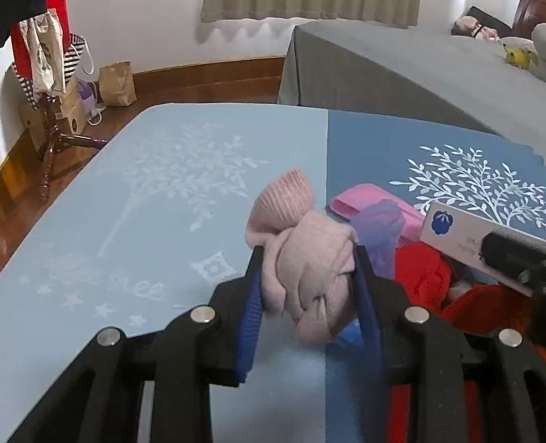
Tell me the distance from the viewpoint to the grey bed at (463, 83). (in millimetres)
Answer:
734
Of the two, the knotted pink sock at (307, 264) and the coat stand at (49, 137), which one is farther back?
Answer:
coat stand
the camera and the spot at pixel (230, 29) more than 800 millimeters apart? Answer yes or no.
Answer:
Yes
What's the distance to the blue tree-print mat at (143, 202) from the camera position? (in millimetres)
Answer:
272
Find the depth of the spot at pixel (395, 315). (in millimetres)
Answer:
79
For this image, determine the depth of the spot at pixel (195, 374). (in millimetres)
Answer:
62
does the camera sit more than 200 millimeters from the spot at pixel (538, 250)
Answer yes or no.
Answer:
No
